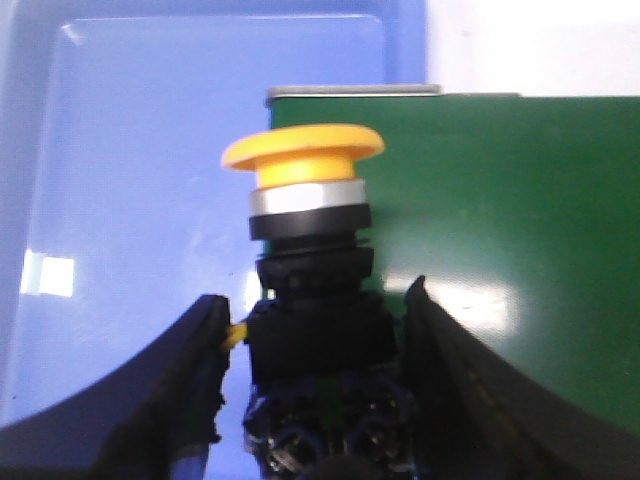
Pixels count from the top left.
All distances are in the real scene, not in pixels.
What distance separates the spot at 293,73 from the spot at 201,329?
23.0 centimetres
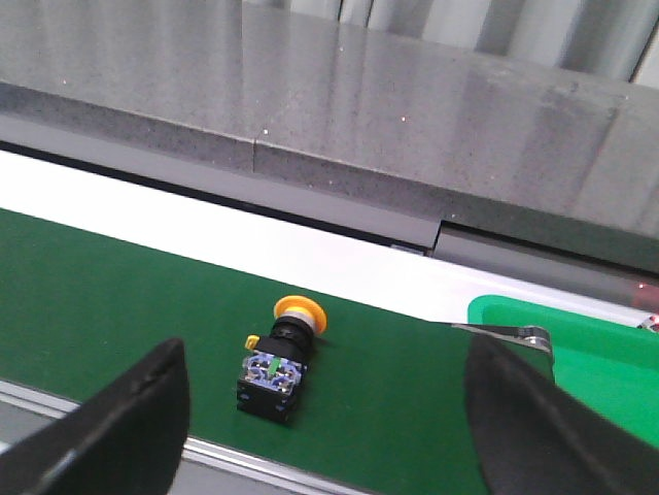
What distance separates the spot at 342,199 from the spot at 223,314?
24.5 centimetres
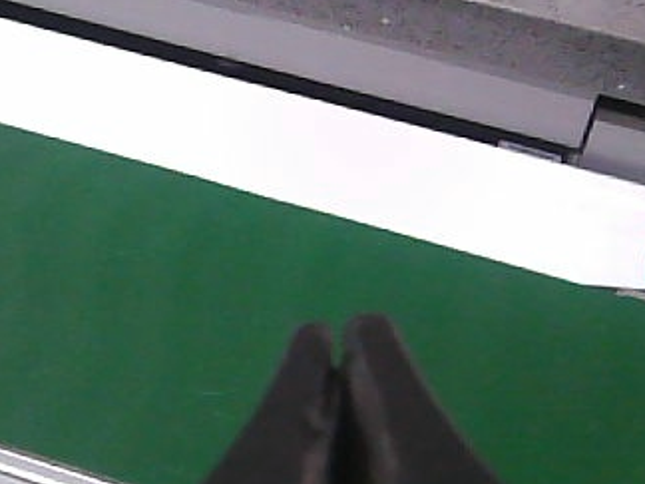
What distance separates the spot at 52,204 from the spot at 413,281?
14.9 centimetres
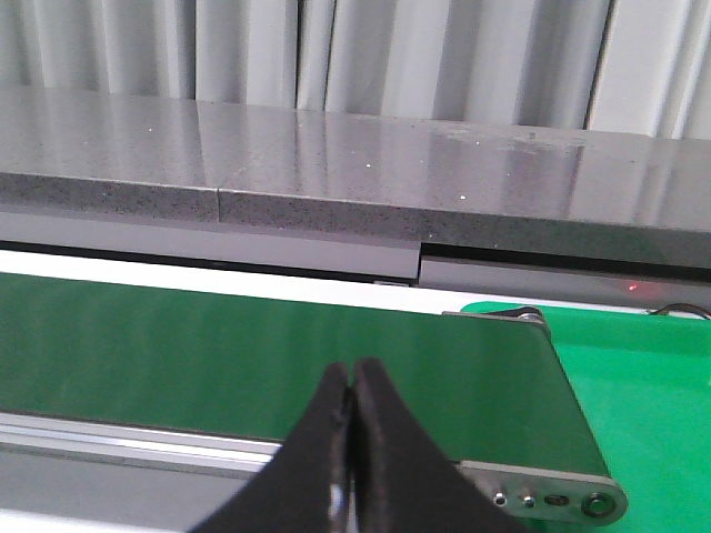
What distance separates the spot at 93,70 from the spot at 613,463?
122.4 centimetres
